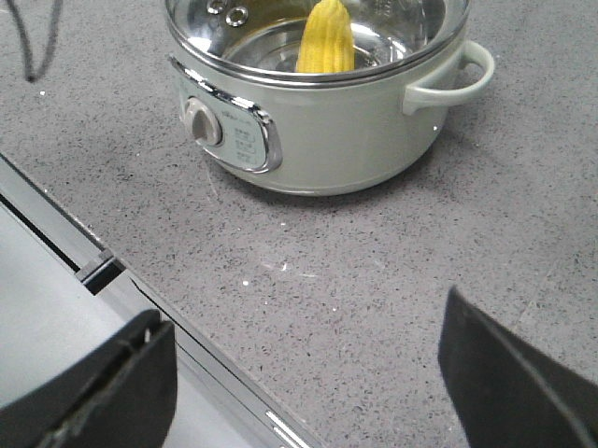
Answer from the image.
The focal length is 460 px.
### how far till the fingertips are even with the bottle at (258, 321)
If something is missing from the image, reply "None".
None

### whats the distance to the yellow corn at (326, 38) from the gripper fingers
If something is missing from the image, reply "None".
335 mm

